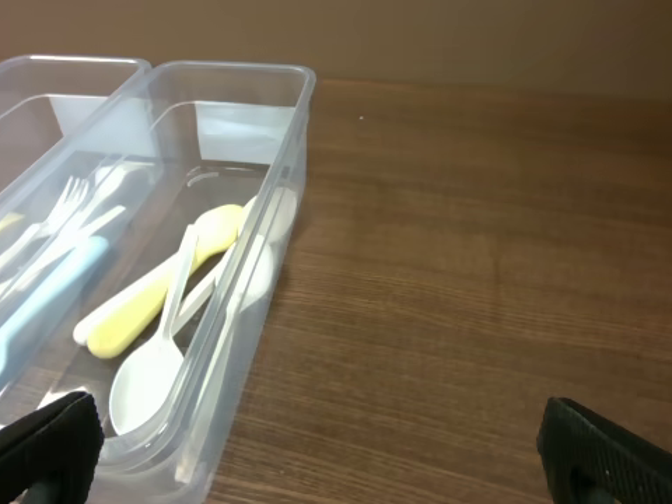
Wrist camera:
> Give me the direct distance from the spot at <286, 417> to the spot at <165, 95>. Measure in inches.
10.9
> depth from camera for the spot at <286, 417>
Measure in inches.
9.7
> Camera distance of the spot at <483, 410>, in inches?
10.0
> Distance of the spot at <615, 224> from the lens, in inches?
14.8
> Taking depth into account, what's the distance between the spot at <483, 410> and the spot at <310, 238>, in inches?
6.9
